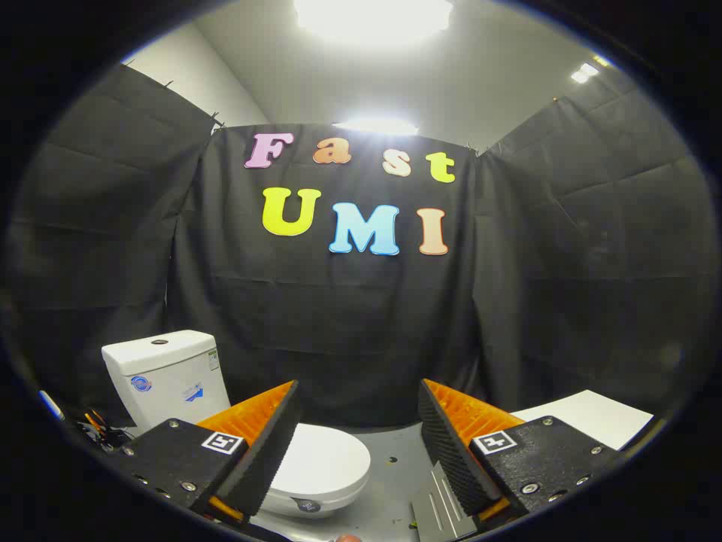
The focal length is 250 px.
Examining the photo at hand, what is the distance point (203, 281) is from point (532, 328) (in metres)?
1.484

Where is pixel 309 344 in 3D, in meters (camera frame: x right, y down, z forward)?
(-0.238, 0.383, 1.067)

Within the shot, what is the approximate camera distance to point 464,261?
1.197 m

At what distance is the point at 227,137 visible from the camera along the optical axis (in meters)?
1.223

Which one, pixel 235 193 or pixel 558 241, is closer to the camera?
pixel 558 241

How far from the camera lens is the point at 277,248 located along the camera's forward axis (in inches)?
44.86

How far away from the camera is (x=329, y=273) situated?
1.142m

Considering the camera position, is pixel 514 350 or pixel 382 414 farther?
pixel 382 414

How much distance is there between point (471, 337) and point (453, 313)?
0.171m

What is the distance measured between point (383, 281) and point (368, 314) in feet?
0.629

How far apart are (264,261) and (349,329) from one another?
544mm

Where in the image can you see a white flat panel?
[585,418]

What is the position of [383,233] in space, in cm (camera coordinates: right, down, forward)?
(11.0, -21.4, 121.6)

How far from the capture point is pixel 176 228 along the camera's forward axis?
1.062 m

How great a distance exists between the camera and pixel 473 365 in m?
0.978

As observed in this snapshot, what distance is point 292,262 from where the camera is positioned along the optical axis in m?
1.134

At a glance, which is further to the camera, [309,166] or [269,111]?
[269,111]

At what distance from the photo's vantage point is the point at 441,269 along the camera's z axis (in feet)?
3.968
